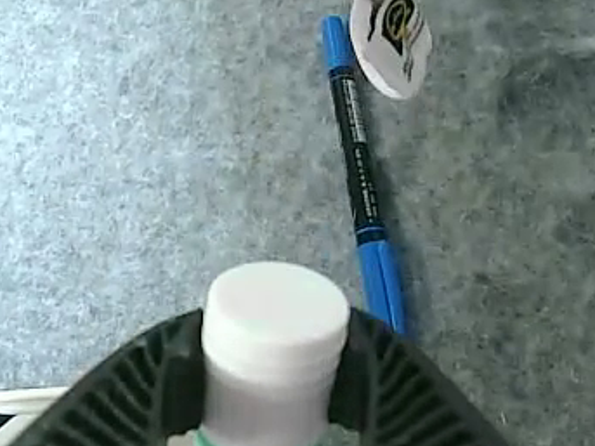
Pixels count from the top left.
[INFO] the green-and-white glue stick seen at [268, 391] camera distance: 0.116 m
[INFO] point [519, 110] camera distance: 0.272 m
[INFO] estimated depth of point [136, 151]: 0.362 m
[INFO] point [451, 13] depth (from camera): 0.295 m
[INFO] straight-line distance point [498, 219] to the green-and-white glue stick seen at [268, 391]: 0.170 m
